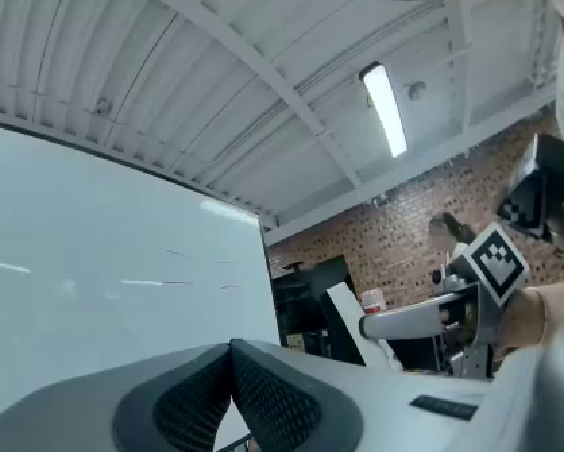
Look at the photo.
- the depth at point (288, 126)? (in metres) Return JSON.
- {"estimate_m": 1.86}
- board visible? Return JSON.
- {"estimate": true}
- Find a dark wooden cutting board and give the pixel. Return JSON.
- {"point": null}
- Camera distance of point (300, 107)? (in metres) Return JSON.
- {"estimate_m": 1.56}
